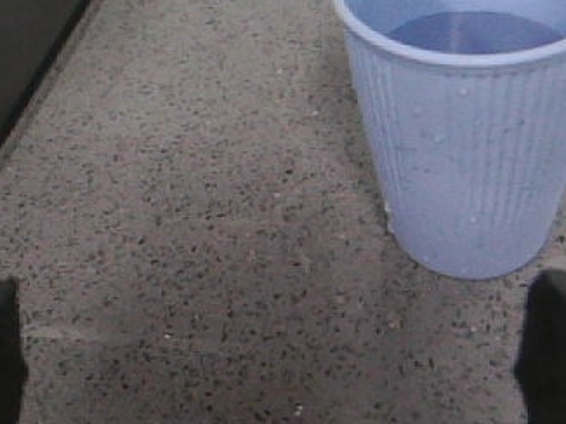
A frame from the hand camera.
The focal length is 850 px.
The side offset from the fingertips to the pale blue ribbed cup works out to two inches right.
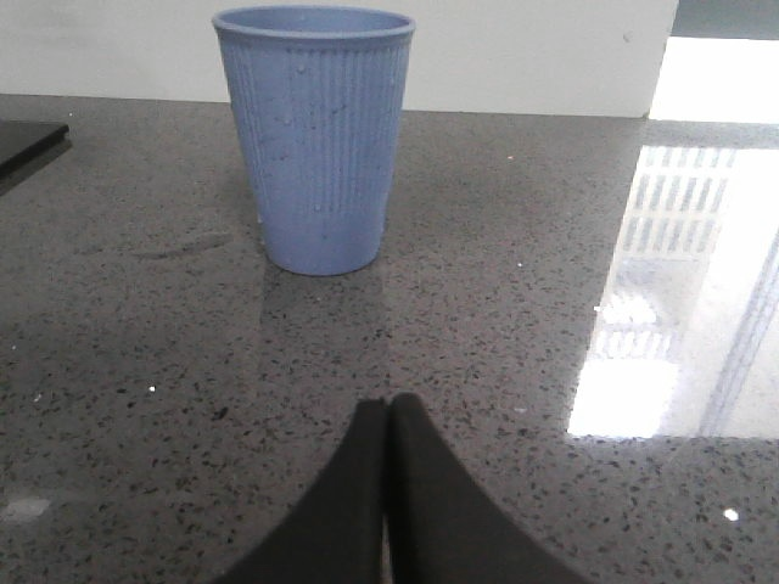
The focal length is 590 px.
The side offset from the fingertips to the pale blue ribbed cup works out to one inch left.
